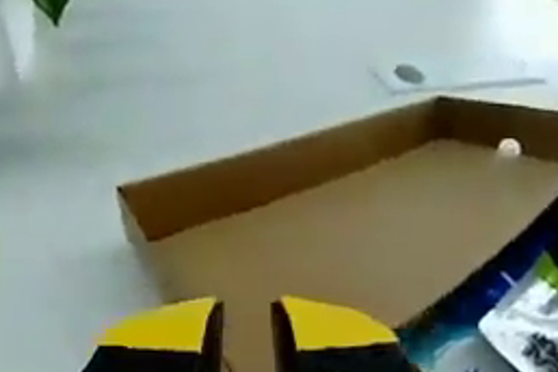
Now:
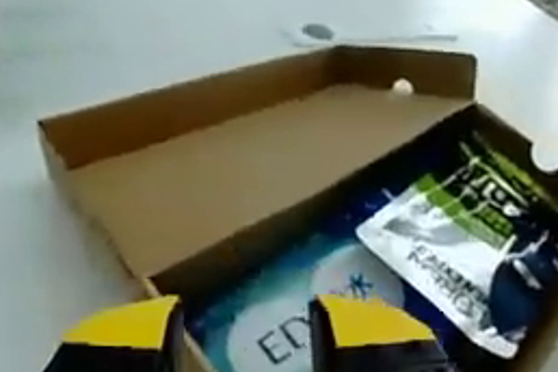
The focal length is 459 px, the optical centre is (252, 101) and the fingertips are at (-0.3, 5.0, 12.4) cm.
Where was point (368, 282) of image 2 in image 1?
out of view
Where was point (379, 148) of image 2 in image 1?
[506, 230]
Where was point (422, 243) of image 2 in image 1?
[540, 332]
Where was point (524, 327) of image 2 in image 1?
out of view
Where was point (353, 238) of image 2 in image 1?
[473, 330]
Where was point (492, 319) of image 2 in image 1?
out of view
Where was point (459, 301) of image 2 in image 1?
out of view
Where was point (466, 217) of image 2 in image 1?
out of view
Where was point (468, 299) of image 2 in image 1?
out of view
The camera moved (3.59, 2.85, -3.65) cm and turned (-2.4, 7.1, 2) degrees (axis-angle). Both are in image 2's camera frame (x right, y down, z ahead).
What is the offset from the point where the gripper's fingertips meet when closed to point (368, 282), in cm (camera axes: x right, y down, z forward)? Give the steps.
Same point in image 1: out of view, so can't triangulate
Depth by eye ≈ 24.5 cm
Right of the camera ≈ 6.8 cm
Down from the camera ≈ 10.5 cm
Offset = (right, down, depth) - fingertips = (6.8, 10.5, 24.5) - (-0.3, 5.0, 12.4) = (7.1, 5.5, 12.1) cm
Between the fingers? no
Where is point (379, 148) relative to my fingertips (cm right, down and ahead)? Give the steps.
Same point in image 1: (506, 230)
Lens distortion: too large to triangulate
Depth by eye ≈ 28.3 cm
Right of the camera ≈ 8.1 cm
Down from the camera ≈ 3.0 cm
Offset = (right, down, depth) - fingertips = (8.1, 3.0, 28.3) - (-0.3, 5.0, 12.4) = (8.4, -2.0, 15.9) cm
Between the fingers? no
